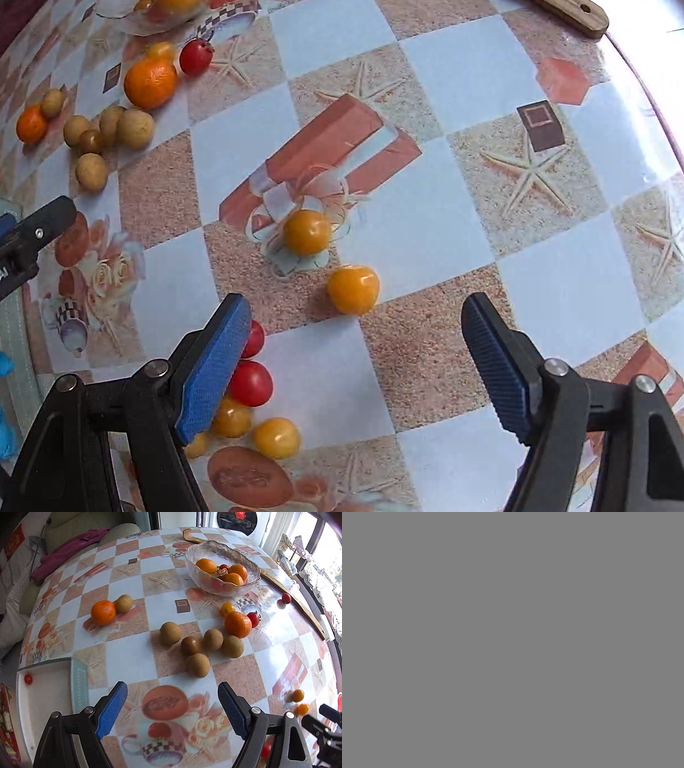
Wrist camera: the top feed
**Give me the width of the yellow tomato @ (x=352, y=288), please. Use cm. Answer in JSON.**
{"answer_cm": 2.2}

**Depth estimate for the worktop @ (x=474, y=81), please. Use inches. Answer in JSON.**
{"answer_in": 6.3}

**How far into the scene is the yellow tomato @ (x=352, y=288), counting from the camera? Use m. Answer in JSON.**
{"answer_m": 0.134}

